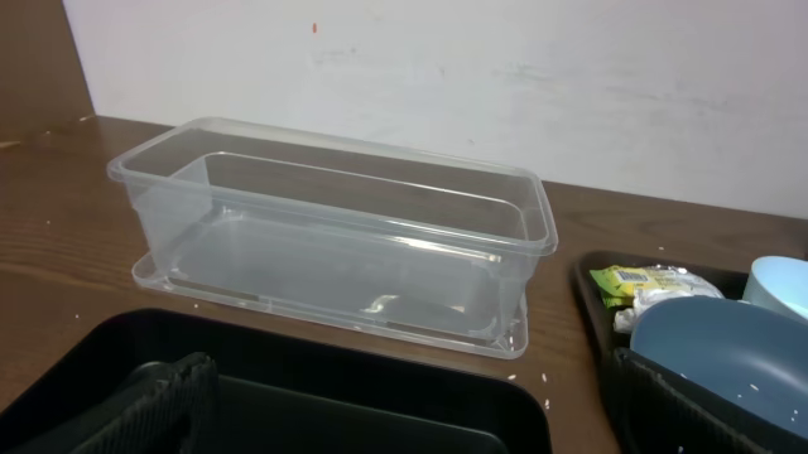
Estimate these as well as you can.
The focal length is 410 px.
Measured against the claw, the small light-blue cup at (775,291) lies right.
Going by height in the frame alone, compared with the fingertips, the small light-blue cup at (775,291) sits higher.
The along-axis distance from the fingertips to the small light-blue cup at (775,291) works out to 218 mm.
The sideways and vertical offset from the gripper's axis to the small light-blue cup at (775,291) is 316 mm right and 130 mm down.
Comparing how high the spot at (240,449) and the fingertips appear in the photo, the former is lower.
